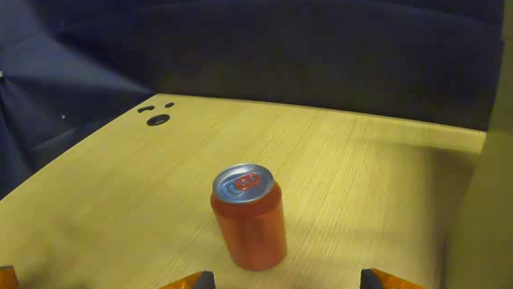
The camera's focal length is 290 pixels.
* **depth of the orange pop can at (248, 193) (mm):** 237
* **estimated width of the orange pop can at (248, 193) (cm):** 5.8
